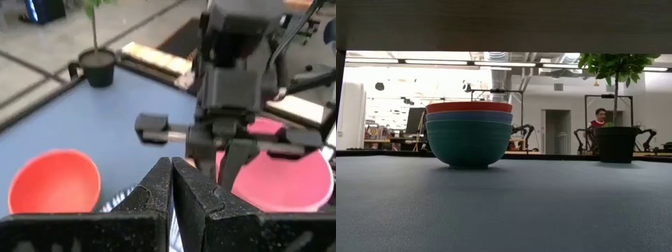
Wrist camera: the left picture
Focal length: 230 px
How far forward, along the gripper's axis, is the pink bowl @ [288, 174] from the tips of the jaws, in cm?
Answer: 17.9 cm
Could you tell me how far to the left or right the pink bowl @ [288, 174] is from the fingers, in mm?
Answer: Right by 185 mm
